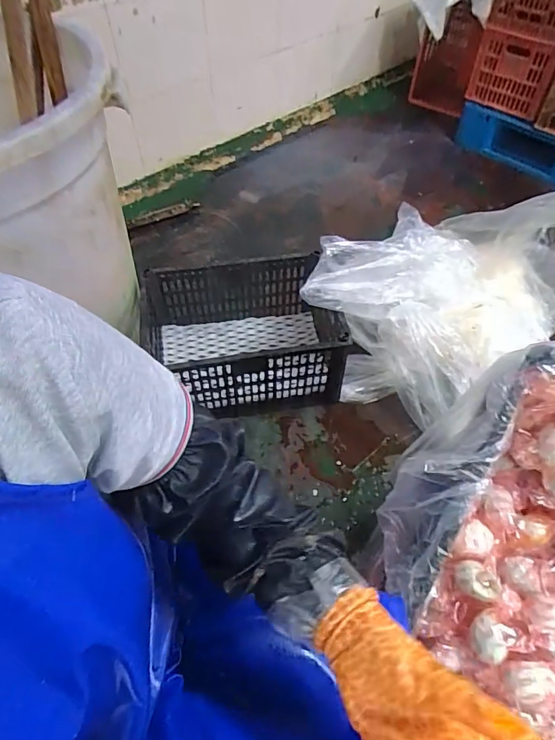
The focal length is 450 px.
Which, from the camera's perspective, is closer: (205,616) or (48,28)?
(205,616)

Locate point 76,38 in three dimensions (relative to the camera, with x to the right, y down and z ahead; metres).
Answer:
(-0.323, -0.532, 0.728)

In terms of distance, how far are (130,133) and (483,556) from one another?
4.664 feet

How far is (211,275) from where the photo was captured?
110.5cm

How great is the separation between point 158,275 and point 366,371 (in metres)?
0.554

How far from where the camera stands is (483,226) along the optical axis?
128.7cm

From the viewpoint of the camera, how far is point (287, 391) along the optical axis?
3.556 feet

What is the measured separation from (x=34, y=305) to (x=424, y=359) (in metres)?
0.928

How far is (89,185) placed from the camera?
0.751m

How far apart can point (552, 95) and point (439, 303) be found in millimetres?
997

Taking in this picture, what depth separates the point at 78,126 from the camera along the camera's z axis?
26.14 inches

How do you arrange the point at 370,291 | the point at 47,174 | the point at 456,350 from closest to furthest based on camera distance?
the point at 47,174 → the point at 456,350 → the point at 370,291

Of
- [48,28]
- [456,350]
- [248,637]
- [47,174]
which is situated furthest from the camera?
[456,350]

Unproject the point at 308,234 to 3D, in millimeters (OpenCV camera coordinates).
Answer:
(103, -444, 1482)

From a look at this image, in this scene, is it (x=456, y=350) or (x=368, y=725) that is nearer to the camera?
(x=368, y=725)

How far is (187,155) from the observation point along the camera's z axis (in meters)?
1.579

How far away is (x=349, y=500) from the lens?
3.310 ft

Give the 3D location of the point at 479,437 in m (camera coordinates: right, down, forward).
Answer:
(0.251, 0.084, 0.565)

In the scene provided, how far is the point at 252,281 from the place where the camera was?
3.723ft

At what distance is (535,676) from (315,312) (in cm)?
89.5

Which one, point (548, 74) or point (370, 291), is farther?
point (548, 74)

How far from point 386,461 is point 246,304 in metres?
0.532

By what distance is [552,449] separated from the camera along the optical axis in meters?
0.547
